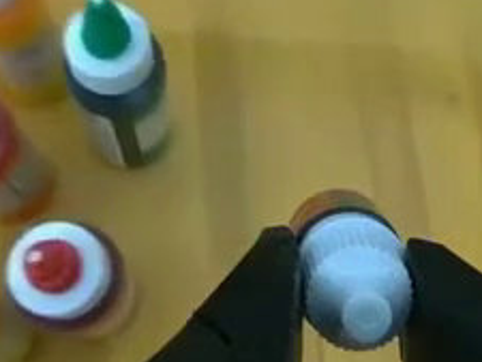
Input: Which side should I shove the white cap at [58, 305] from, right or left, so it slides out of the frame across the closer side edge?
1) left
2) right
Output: 2) right
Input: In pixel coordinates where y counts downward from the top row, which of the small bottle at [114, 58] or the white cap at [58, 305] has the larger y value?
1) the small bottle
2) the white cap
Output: 2) the white cap
